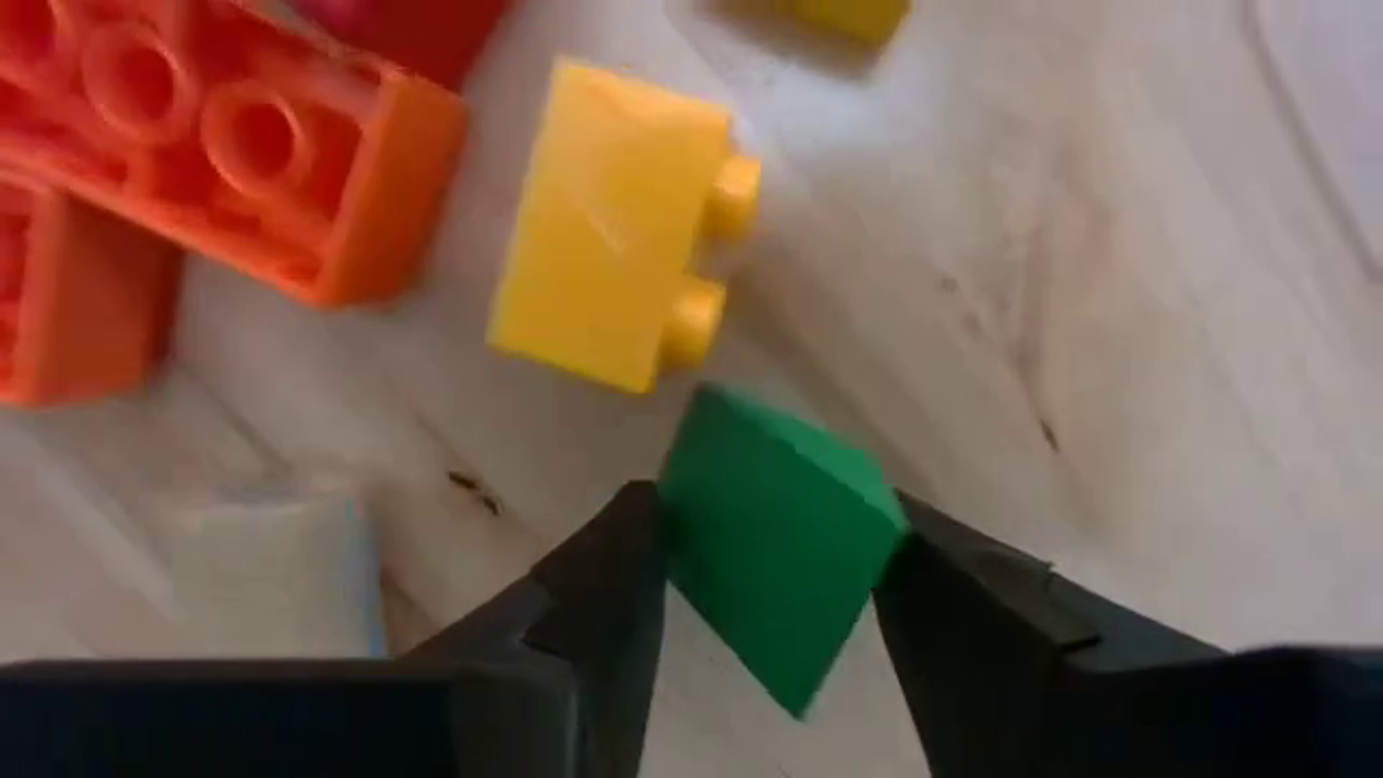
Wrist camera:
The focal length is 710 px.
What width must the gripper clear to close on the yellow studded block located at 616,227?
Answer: Approximately 2.1 cm
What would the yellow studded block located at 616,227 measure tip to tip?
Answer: Approximately 3.3 cm
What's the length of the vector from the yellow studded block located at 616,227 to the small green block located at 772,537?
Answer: Approximately 4.4 cm
